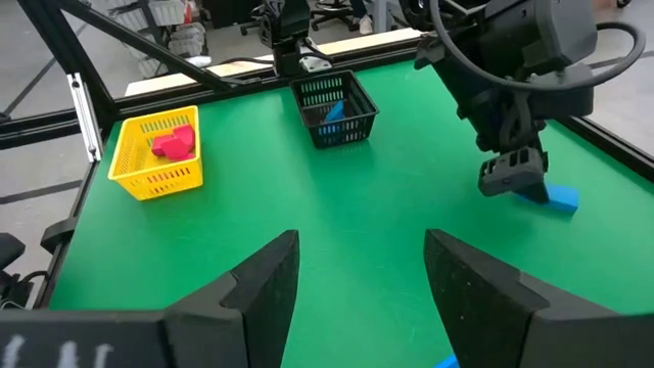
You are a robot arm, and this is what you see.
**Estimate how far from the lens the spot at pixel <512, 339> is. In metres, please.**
0.062

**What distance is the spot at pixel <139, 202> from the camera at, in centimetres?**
44.9

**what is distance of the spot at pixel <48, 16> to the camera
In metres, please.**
0.486

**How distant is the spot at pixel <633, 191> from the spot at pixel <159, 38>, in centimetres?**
273.5

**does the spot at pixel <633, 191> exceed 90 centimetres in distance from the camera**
No

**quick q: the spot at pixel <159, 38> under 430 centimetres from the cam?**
Yes

